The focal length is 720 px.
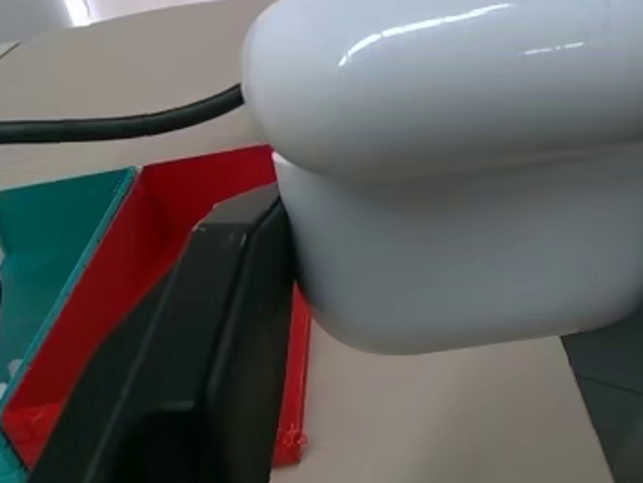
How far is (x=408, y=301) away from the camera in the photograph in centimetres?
9.1

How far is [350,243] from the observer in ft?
0.29

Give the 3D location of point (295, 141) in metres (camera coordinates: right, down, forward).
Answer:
(-0.003, -0.011, 0.077)

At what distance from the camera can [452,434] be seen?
20.4 centimetres

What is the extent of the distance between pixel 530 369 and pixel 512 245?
0.14m

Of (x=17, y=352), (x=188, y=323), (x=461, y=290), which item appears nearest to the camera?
(x=188, y=323)

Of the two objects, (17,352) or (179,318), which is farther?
(17,352)

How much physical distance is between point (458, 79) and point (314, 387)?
17.4 centimetres

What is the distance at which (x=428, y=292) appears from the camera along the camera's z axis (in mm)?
91

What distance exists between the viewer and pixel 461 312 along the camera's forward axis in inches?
3.61

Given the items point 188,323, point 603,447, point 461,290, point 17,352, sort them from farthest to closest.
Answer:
point 17,352 → point 603,447 → point 461,290 → point 188,323

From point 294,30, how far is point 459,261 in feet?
0.12

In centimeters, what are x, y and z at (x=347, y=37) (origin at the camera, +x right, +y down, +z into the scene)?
(0.3, -2.1, 7.2)

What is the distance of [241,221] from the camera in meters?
0.08

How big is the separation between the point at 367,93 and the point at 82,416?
0.131ft

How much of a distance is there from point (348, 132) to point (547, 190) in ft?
0.09

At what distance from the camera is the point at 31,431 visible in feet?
0.67

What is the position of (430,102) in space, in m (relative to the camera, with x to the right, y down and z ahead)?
(0.011, -0.014, 0.072)

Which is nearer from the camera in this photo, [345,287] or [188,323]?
[188,323]

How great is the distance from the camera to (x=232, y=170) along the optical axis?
0.32 meters

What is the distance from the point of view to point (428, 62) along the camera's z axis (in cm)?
7.1

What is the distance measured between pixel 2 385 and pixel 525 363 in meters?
0.17

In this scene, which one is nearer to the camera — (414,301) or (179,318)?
(179,318)
